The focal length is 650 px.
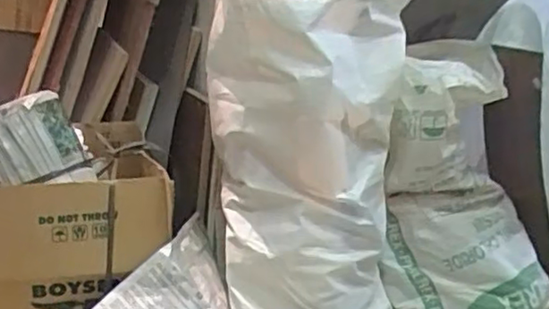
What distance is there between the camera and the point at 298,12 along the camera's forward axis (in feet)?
3.664

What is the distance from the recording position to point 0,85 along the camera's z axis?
1.660 metres

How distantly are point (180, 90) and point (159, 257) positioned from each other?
18.62 inches

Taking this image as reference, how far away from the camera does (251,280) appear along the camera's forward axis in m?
1.249

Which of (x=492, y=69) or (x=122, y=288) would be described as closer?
(x=122, y=288)

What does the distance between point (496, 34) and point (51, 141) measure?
3.348 feet

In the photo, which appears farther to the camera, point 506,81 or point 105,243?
point 506,81

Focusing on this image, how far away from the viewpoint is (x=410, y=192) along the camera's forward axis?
1.431m

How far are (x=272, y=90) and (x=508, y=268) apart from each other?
0.665 meters

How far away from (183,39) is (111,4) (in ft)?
0.830

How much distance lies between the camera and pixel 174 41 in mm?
1460

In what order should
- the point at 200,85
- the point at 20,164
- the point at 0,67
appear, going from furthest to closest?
the point at 0,67
the point at 200,85
the point at 20,164

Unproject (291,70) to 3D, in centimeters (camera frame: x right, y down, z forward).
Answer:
(2.7, -14.6, 115.2)

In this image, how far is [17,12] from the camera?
1570 mm

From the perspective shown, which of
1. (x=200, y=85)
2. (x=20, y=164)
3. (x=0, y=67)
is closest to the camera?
(x=20, y=164)

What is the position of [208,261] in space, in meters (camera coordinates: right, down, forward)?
(-0.135, 0.218, 1.319)

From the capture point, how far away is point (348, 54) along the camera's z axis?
117.5 centimetres

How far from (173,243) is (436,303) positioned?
0.596 metres

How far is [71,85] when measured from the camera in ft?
4.934

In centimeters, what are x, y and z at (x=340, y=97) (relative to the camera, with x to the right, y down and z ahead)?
(11.0, -9.7, 114.0)

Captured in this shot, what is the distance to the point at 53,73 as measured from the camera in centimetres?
148.9

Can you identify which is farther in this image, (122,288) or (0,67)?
(0,67)

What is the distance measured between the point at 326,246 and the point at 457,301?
38.2 cm
